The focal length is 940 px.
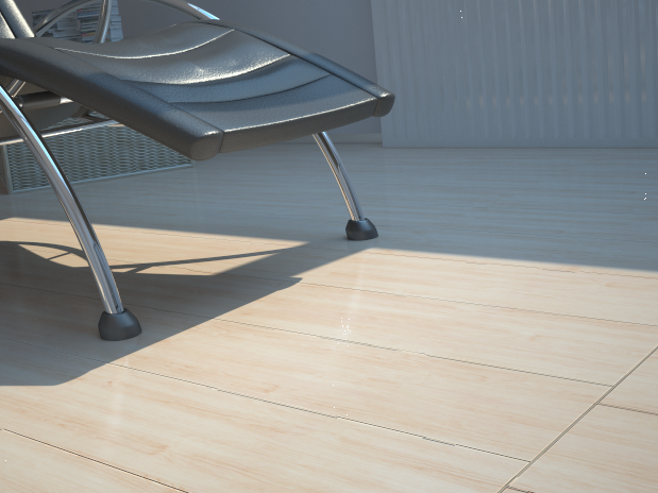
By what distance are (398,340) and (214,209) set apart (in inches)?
53.4

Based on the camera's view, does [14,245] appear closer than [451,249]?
No

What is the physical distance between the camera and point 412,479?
1.07 metres

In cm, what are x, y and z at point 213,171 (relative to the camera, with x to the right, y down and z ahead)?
(-44, -29, 356)

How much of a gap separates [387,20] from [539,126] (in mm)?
721

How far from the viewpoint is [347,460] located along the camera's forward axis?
113cm

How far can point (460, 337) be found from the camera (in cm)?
151

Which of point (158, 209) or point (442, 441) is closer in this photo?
point (442, 441)

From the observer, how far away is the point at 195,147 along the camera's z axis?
5.11 ft

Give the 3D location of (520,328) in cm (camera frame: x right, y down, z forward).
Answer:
(30, 13, 153)

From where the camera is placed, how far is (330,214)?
2560 millimetres

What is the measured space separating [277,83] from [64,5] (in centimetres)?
107

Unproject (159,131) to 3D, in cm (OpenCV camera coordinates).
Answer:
(-29, -20, 158)

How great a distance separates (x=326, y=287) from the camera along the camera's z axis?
1.86 metres

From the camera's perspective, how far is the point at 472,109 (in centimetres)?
349

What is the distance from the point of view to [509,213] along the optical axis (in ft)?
7.79

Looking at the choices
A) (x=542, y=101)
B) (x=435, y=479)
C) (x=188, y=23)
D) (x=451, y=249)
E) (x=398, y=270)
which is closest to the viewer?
(x=435, y=479)

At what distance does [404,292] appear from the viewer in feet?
5.84

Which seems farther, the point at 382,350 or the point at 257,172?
the point at 257,172

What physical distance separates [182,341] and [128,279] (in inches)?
19.3

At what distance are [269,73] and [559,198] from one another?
0.92 metres

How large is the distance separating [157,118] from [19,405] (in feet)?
1.73

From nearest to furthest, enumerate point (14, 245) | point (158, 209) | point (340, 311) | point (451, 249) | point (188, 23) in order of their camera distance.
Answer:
point (340, 311) → point (451, 249) → point (188, 23) → point (14, 245) → point (158, 209)
